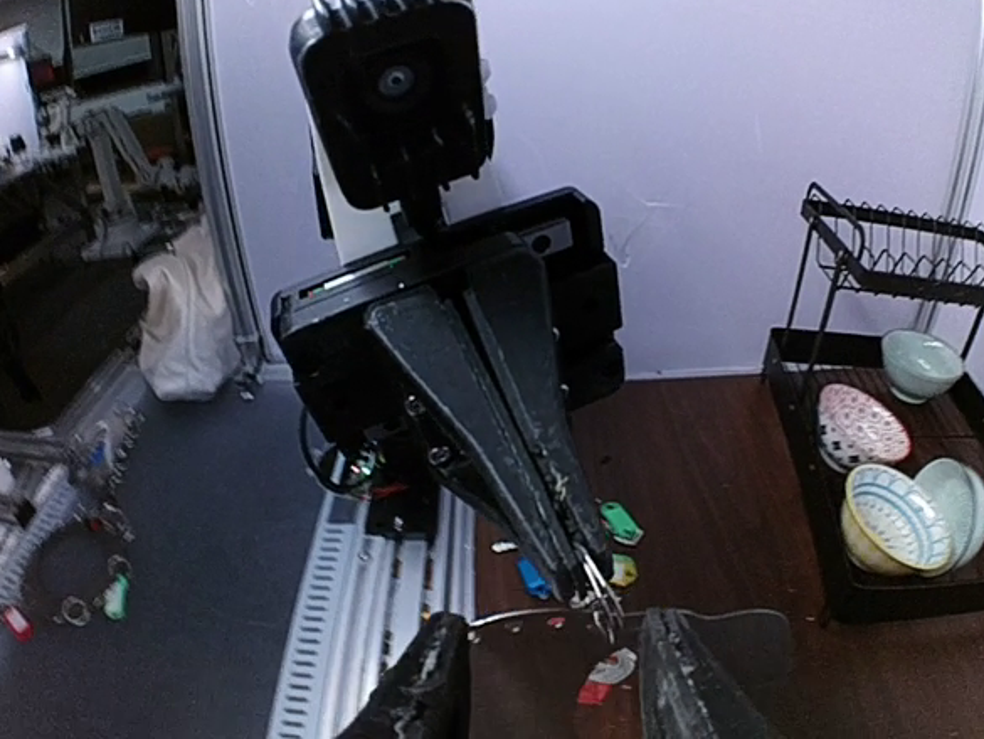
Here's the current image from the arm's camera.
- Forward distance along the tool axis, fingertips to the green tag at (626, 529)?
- 332mm in the pointing direction.
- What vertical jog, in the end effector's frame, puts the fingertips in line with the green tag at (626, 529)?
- Shift 286mm down.
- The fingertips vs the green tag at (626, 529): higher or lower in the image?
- The fingertips are lower in the image.
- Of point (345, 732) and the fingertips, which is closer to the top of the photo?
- The fingertips are nearer the top of the photo than point (345, 732).
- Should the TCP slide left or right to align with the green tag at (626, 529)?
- Right, judging by the image.
